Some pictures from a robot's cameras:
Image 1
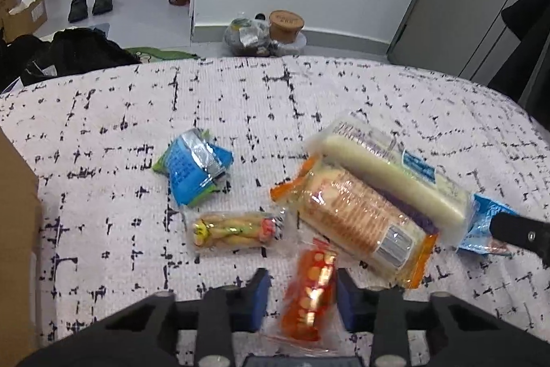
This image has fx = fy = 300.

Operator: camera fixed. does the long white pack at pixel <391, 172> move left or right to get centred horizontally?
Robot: left
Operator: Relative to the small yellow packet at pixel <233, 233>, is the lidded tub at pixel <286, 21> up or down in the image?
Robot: up
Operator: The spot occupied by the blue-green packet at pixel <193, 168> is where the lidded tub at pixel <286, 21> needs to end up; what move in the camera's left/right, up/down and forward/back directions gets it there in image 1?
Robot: left 0.6 cm, then down 65.9 cm, then back 80.6 cm
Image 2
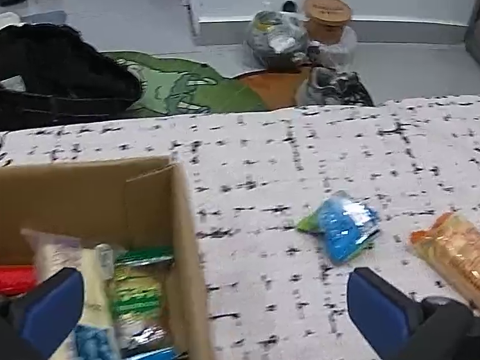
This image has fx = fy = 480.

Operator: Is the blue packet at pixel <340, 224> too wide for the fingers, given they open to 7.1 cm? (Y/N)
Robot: N
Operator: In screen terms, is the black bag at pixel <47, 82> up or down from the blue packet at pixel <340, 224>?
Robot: up
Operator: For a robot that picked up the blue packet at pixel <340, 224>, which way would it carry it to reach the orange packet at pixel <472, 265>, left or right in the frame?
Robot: right
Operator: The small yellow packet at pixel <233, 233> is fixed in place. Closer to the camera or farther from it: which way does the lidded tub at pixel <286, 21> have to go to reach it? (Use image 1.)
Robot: closer
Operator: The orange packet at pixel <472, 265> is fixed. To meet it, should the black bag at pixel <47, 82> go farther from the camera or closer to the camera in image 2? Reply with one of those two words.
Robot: closer
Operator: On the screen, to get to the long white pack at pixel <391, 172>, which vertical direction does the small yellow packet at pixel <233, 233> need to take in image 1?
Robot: up
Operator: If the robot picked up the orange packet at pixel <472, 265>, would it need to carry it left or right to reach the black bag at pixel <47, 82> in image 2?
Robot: left
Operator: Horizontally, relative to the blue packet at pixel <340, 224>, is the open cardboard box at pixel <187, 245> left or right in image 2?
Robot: left
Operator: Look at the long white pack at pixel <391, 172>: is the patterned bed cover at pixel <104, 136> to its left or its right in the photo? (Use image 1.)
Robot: left
